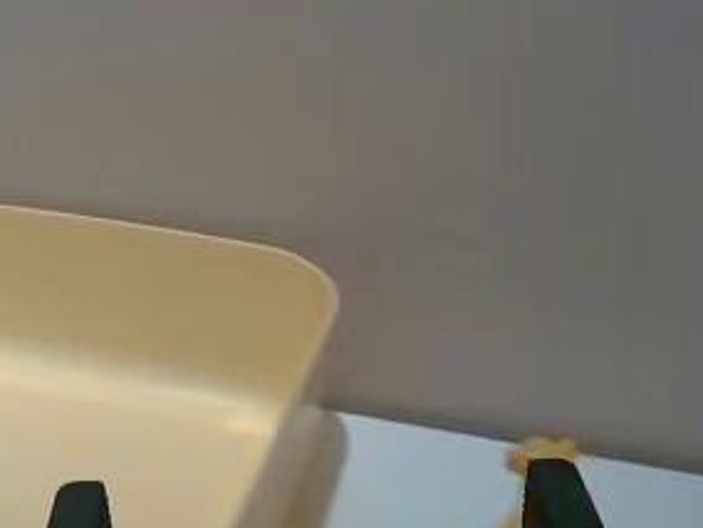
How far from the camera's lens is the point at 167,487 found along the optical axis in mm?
390

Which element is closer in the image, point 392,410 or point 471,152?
point 471,152

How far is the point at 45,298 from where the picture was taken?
45.4cm

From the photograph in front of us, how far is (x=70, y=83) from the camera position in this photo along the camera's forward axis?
0.42 metres

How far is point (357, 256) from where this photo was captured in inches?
16.83

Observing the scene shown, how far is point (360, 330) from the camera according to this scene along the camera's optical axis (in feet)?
1.46

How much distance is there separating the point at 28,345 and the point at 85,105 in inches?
4.80

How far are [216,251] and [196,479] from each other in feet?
0.33

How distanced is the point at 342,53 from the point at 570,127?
9.3cm

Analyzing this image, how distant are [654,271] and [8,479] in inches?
10.89

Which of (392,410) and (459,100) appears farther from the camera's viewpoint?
(392,410)

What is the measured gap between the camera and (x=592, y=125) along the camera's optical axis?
379 mm

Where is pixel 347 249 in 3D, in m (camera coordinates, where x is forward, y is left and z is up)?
(0.427, 0.002, 0.006)

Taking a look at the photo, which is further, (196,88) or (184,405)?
(184,405)

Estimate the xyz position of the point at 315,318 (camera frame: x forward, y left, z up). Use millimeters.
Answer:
(407, 15, -23)

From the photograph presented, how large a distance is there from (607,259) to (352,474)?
13.9 centimetres

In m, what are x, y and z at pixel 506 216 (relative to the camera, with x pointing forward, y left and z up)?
(0.404, -0.063, 0.019)

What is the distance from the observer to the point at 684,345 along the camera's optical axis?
0.41m

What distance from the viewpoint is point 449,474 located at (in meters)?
0.42

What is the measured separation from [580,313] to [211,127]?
0.572ft

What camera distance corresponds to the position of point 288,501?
0.36 meters
